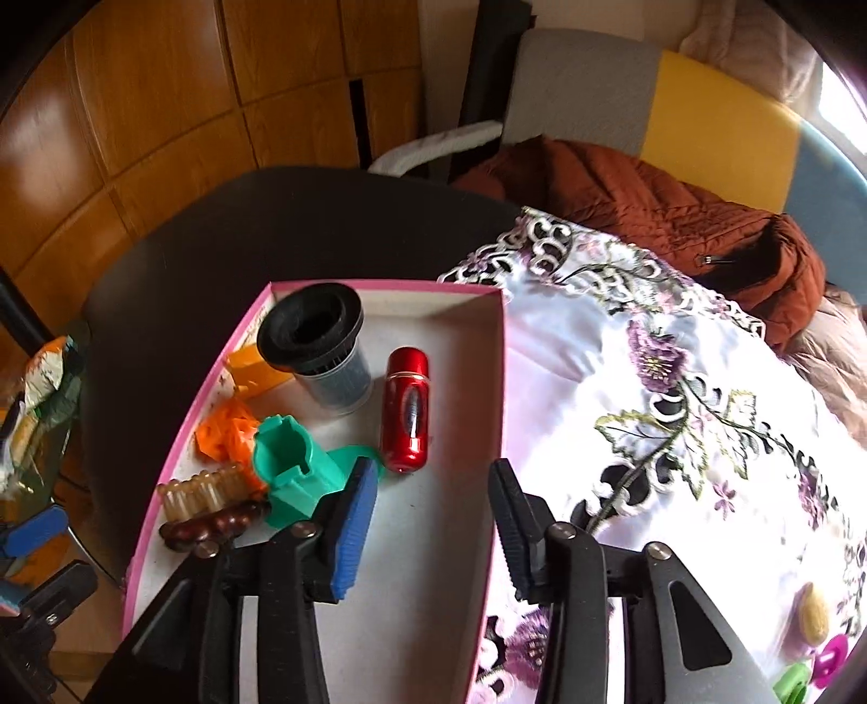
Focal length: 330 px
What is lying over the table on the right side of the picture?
An embroidered tablecloth
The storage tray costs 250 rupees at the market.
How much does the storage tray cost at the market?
The storage tray costs 250 rupees.
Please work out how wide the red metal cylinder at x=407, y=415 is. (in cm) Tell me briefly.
Somewhere near 2.5 cm.
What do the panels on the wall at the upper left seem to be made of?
They seem to be made of wood.
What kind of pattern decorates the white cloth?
Embroidered purple flowers and green leaves
